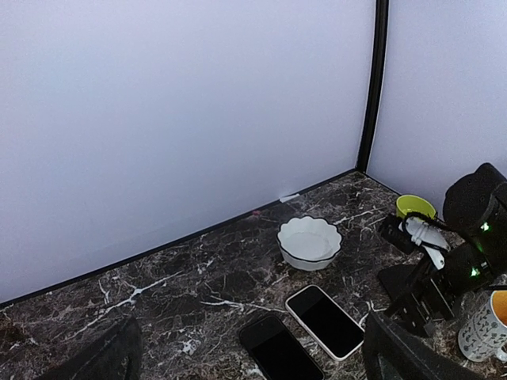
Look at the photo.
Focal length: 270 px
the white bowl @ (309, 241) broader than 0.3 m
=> No
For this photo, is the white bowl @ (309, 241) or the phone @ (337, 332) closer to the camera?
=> phone
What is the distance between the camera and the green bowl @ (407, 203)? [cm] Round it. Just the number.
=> 65
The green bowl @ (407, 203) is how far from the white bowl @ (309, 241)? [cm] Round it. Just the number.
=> 32
